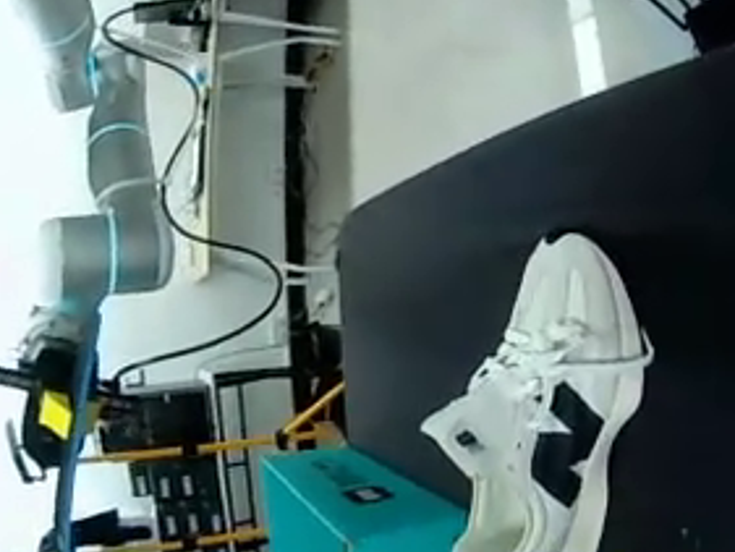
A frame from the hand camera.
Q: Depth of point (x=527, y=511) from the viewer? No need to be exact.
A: ~0.4 m
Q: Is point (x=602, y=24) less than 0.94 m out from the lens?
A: no
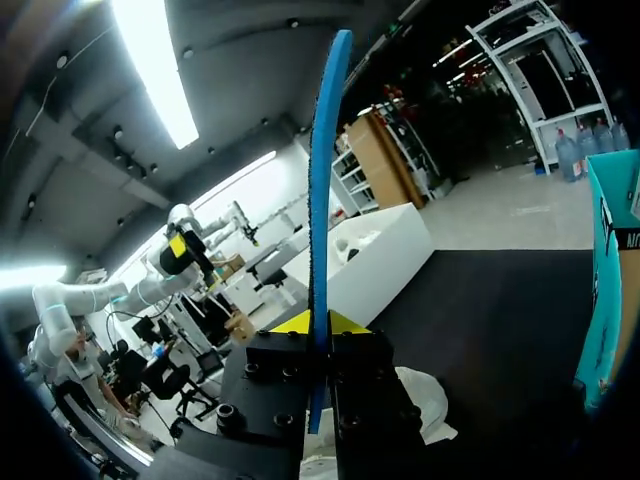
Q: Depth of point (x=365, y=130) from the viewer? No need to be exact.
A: ~3.0 m
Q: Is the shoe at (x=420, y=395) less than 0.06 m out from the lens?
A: no
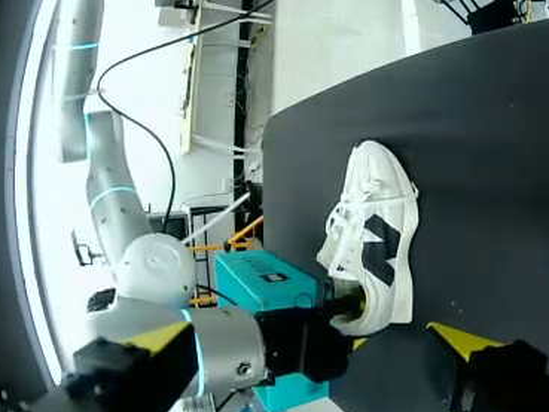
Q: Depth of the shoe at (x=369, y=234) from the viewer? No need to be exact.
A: ~0.4 m
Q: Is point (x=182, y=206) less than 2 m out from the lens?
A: no
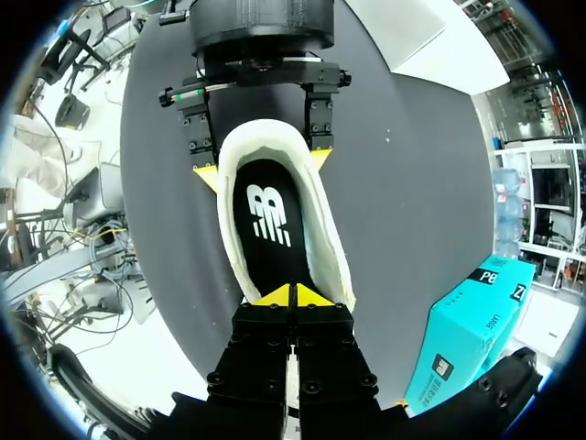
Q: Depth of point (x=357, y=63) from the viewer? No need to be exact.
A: ~0.2 m
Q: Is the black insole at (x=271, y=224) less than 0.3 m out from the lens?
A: yes
